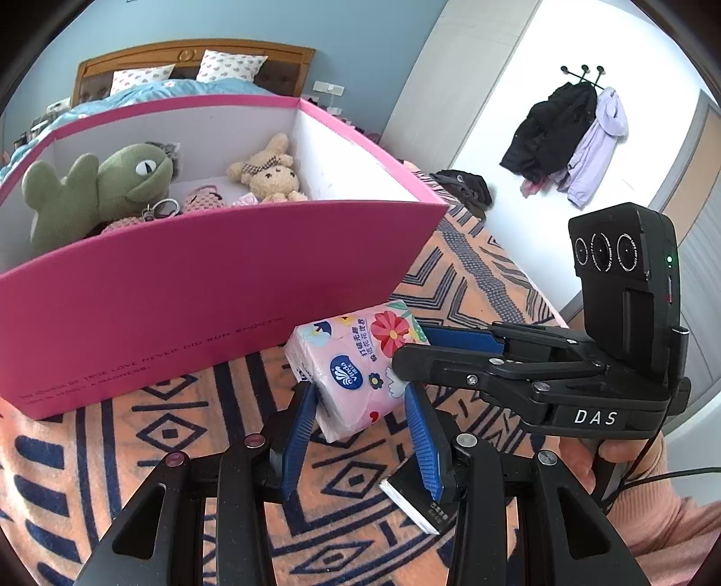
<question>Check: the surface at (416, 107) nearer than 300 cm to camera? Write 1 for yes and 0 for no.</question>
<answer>1</answer>
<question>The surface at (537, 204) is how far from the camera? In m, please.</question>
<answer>1.20</answer>
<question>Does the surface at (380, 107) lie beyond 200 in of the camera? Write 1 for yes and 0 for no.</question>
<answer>0</answer>
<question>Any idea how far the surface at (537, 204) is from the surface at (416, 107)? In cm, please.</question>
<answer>127</answer>
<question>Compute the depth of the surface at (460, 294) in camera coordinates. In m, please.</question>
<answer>0.29</answer>
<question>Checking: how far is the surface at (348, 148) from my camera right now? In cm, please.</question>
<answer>21</answer>
